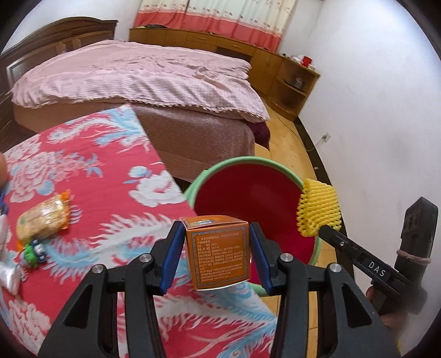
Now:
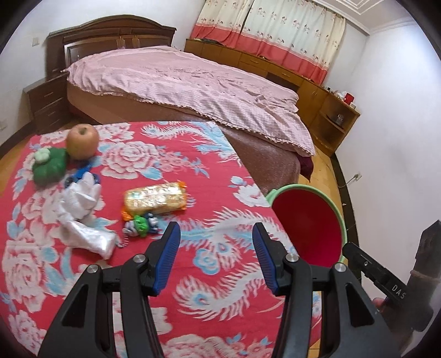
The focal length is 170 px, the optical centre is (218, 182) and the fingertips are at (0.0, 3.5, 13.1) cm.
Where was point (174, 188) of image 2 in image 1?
[56, 203]
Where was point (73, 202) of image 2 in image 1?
out of view
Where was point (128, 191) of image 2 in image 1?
[19, 217]
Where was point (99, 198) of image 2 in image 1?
[8, 229]
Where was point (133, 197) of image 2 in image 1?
[21, 224]
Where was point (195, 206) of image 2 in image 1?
[81, 220]
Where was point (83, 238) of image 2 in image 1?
out of view
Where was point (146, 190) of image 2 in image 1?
[31, 213]
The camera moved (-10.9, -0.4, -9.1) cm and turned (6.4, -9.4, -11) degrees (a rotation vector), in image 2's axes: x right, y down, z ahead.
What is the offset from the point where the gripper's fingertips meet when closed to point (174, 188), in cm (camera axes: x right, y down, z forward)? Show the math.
Same point in image 1: (56, 203)
Lens distortion: too large to triangulate
Depth by eye ≈ 25.1 cm
Right of the camera ≈ -6.6 cm
Down from the camera ≈ 1.0 cm
From the fingertips = (right, down, depth) - fingertips = (-6.6, 1.0, 25.1) - (0.0, 3.5, 13.1) = (-6.6, -2.5, 12.0) cm
Would closing now pinch that exact spot? no
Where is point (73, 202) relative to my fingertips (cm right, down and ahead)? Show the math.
Same point in image 1: out of view, so can't triangulate
Depth by eye ≈ 15.9 cm
Right of the camera ≈ -18.9 cm
Down from the camera ≈ 2.6 cm
From the fingertips = (right, down, depth) - fingertips = (-18.9, 2.6, 15.9) - (0.0, 3.5, 13.1) = (-18.9, -0.9, 2.8) cm
Would closing now pinch that exact spot? no
